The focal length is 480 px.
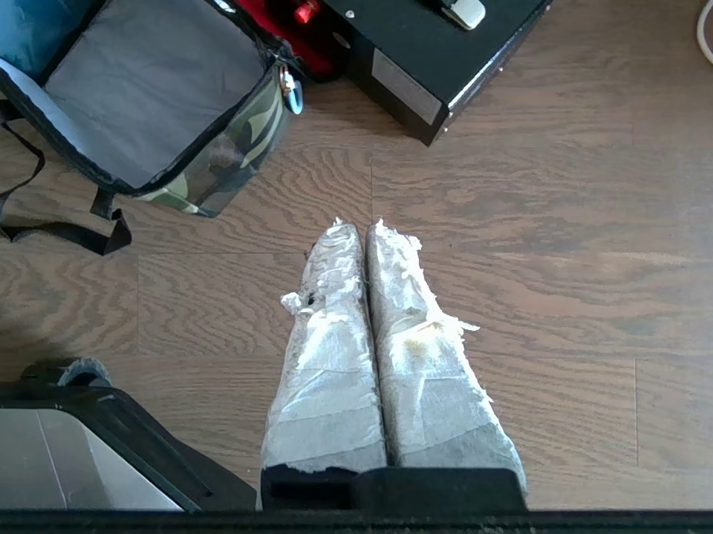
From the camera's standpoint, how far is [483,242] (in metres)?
0.61

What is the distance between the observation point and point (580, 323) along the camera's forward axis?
60.3 centimetres

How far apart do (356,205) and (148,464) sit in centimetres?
37.5

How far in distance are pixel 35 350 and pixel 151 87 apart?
1.239 ft

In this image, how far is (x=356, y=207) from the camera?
0.61 metres

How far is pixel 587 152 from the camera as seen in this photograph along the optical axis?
0.61 metres

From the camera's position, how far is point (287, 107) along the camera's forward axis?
0.55m

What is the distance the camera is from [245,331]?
0.60m

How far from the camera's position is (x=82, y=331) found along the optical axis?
1.958 feet

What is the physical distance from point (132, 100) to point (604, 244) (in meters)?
0.62

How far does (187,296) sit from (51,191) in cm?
23.1

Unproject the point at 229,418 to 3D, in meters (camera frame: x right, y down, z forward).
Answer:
(-0.161, 0.192, 0.595)

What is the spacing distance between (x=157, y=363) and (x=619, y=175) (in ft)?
2.05

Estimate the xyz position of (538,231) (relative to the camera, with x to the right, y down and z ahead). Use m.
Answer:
(0.223, -0.044, 0.607)

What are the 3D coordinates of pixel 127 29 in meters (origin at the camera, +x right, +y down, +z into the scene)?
(-0.302, -0.313, 0.606)

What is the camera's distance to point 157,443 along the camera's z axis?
392 mm

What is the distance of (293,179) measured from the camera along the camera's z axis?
60.7 cm

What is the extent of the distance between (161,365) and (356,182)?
13.45 inches
